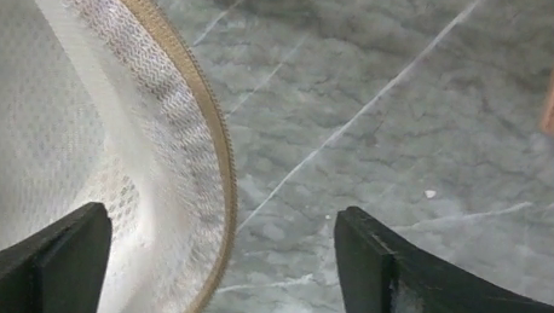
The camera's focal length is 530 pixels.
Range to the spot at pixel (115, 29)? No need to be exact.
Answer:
Looking through the camera, the spot at pixel (115, 29) is about 0.11 m away.
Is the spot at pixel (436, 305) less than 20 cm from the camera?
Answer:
Yes.
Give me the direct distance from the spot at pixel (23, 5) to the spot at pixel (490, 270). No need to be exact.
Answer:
Taking depth into account, the spot at pixel (23, 5) and the spot at pixel (490, 270) are 0.24 m apart.
